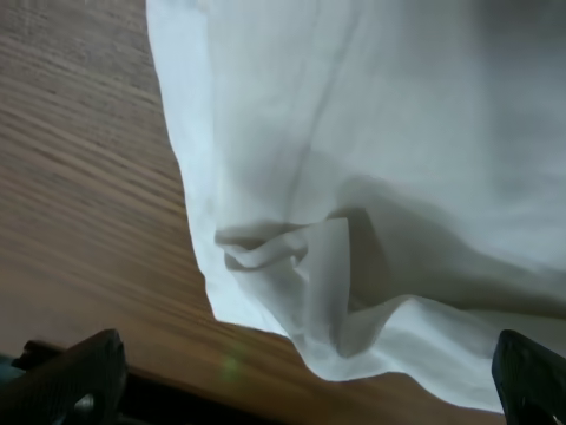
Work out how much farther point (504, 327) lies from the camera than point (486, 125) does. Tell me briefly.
About 43 millimetres.
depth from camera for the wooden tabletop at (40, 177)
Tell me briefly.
Roughly 143 millimetres.
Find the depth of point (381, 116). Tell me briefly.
Approximately 93 millimetres.
